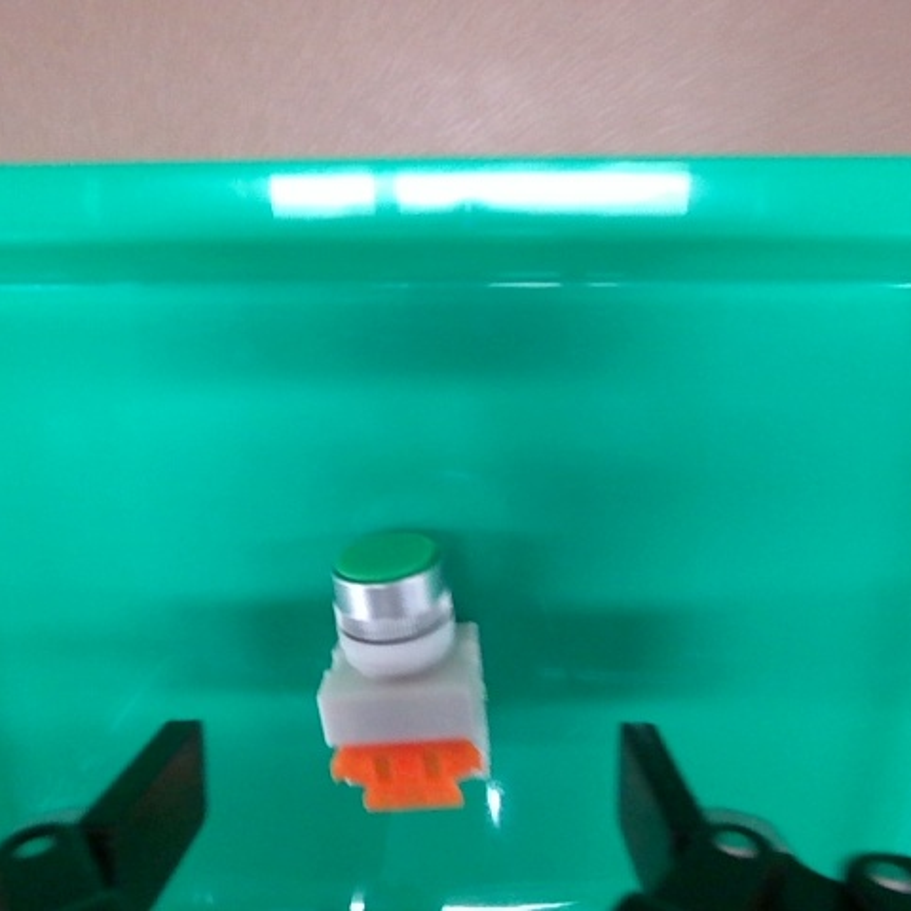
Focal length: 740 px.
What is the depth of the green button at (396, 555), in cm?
17.8
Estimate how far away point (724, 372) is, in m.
0.17
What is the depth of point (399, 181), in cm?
13.0
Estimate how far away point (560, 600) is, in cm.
19.0
